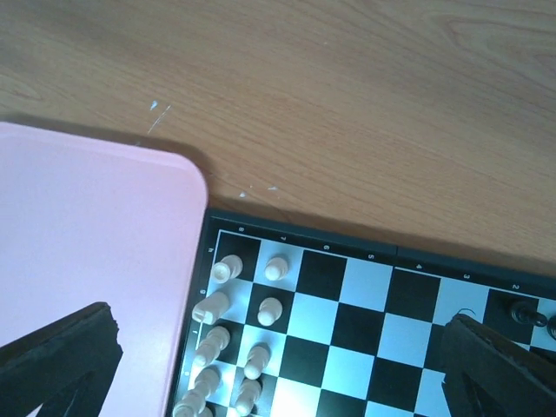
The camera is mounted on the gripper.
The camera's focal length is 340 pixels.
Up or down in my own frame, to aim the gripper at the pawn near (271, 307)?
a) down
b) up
a

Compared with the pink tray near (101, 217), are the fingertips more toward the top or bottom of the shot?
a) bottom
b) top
a

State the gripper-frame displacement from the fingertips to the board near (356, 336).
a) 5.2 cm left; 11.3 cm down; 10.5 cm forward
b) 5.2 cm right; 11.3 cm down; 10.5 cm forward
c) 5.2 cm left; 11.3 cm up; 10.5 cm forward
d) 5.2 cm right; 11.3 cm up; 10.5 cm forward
b

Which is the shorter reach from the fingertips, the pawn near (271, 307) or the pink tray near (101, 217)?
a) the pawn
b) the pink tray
a

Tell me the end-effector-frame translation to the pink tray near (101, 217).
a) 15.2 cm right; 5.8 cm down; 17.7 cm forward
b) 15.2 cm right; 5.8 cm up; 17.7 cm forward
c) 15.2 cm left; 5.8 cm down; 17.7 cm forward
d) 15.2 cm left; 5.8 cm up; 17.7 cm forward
c

